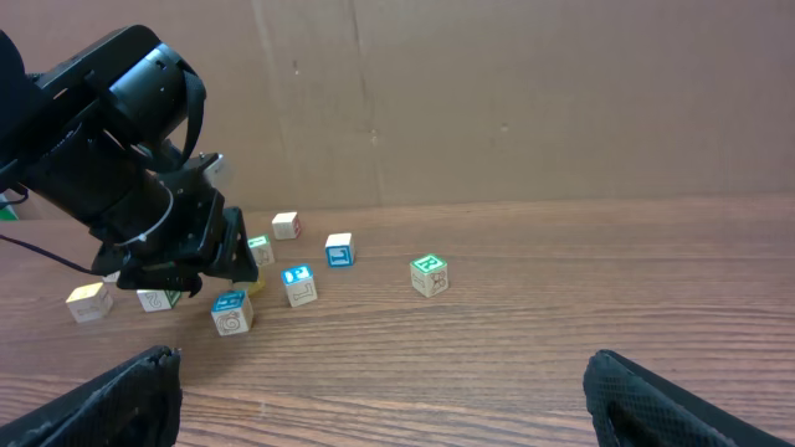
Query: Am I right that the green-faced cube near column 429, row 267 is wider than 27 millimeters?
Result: yes
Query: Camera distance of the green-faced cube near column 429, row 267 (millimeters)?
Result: The green-faced cube near column 429, row 267 sits 417 millimeters from the camera.
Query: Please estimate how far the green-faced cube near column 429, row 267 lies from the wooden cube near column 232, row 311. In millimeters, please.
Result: A string stretched from the green-faced cube near column 429, row 267 to the wooden cube near column 232, row 311 would measure 199 millimeters.
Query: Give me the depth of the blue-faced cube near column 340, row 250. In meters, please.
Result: Seen from the camera, the blue-faced cube near column 340, row 250 lies at a depth of 0.489 meters.
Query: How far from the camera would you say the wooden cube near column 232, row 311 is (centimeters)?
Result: The camera is separated from the wooden cube near column 232, row 311 by 39.2 centimeters.
